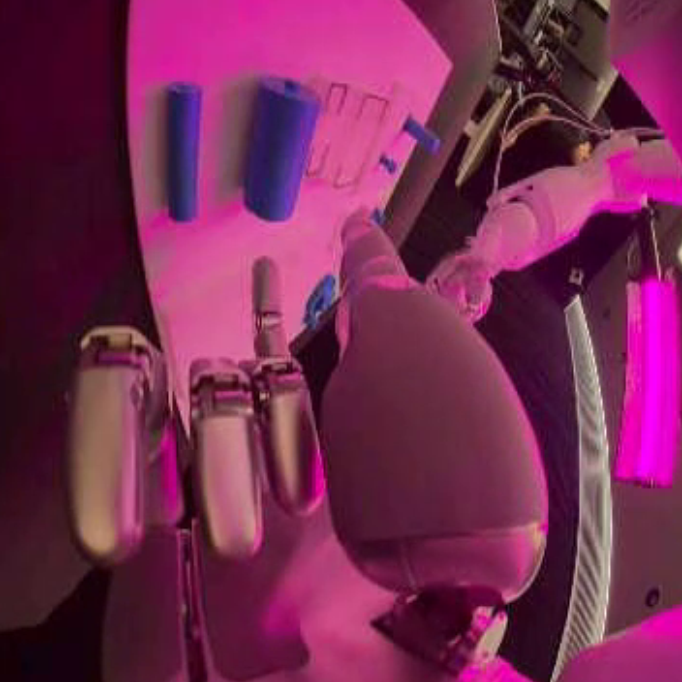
Prompt: what is distance of the cylinder near (278,146) to the camera
(in meters) Digits only.
Response: 0.114

Prompt: In this picture, how far from the camera is point (276,154)? (in meters) Digits only.
Response: 0.116

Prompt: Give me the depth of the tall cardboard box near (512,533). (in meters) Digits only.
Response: Tall cardboard box not visible

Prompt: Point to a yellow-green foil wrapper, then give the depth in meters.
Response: Can't see any yellow-green foil wrapper

